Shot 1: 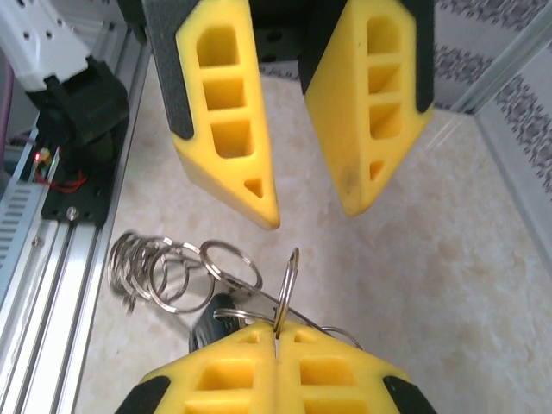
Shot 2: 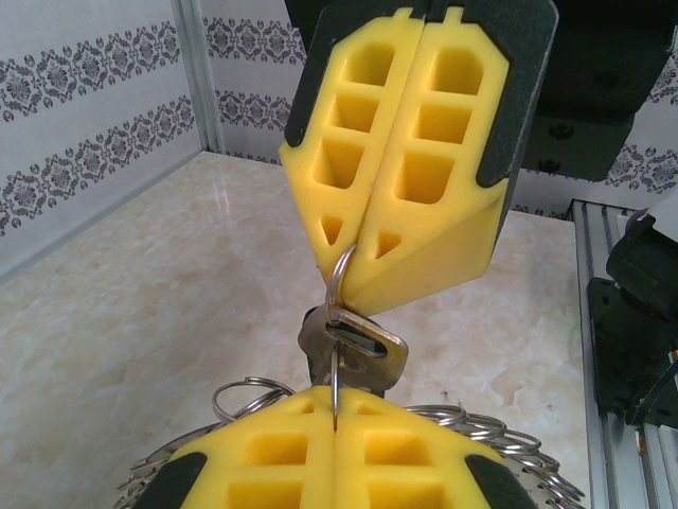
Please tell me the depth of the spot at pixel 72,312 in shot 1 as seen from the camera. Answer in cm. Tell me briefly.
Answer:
Somewhere near 36.5cm.
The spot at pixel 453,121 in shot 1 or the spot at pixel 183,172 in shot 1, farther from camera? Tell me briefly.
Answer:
The spot at pixel 453,121 in shot 1 is further away.
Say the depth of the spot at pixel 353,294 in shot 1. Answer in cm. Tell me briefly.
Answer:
I'd say 46.5cm.
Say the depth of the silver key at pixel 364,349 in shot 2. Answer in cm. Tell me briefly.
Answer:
I'd say 9.1cm.
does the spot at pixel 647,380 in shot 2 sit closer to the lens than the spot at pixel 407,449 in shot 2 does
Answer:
no
